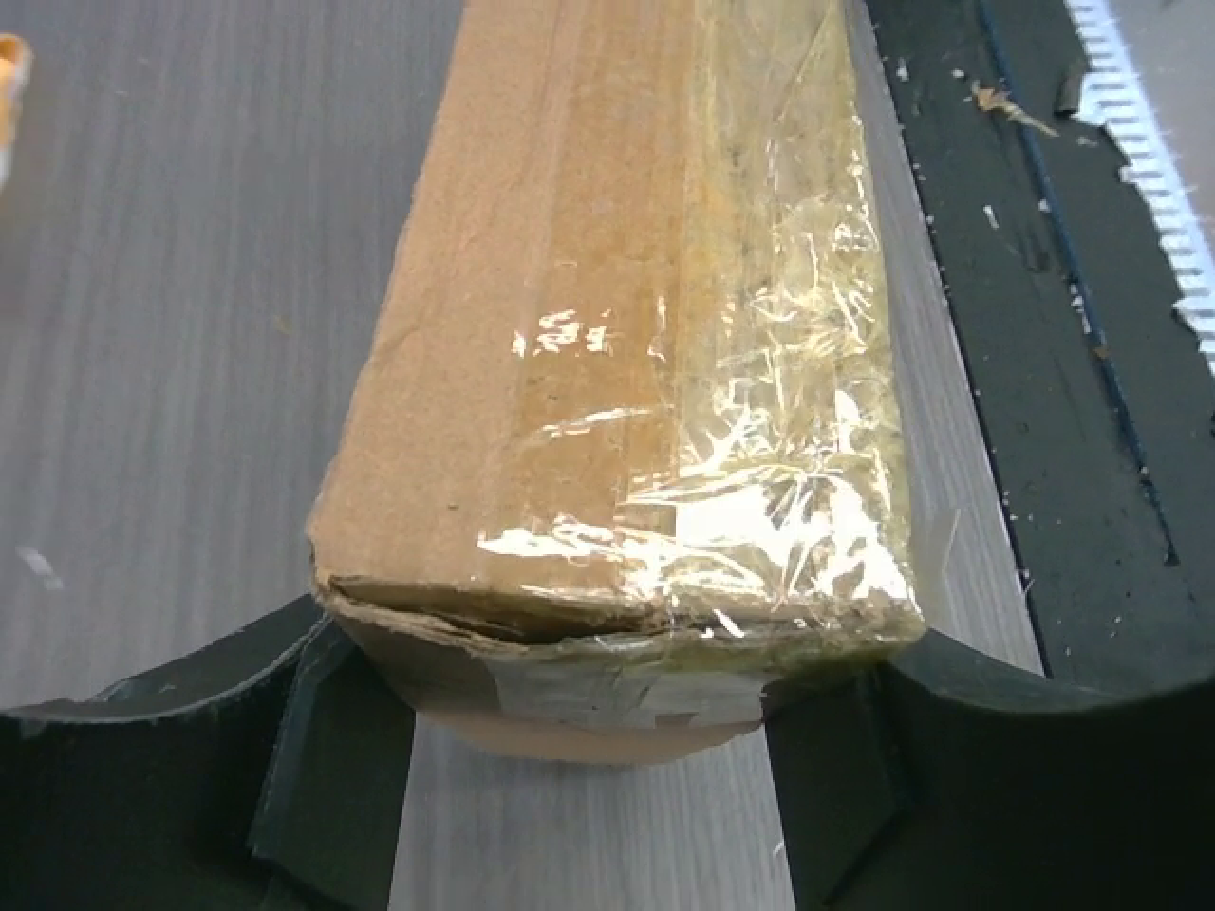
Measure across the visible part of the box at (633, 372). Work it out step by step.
Actual span ≈ 6.4 cm
Edge pixels: (352, 404), (889, 344)
Apparent span = √((889 - 352)² + (404 - 344)²) = 540 px
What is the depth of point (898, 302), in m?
0.33
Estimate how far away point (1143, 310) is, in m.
0.33
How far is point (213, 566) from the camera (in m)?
0.28
